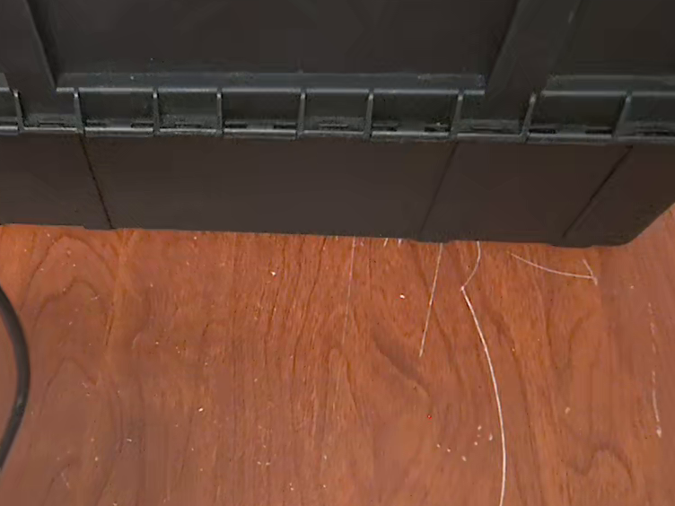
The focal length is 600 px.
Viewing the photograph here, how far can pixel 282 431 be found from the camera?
284 mm

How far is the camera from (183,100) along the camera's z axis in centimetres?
24.1

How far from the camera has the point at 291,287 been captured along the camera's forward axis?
1.064ft

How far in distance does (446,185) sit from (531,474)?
0.13 m

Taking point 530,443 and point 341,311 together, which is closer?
point 530,443

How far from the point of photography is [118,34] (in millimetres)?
223

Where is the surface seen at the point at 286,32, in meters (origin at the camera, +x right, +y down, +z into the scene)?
(-0.021, -0.073, 0.229)

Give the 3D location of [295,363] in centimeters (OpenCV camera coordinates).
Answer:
(-2.3, 5.2, 30.3)

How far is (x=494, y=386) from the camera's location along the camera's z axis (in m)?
0.31

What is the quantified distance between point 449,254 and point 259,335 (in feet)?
0.36

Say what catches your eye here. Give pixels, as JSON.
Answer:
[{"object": "black cable", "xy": [20, 346]}]

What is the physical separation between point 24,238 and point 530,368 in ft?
0.91

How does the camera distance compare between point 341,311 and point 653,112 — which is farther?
point 341,311

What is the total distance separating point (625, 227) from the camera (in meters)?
0.34

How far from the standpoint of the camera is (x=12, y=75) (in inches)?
8.84

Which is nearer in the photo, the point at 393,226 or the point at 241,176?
the point at 241,176

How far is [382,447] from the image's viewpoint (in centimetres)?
28.7

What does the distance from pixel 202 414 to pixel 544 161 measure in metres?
0.18
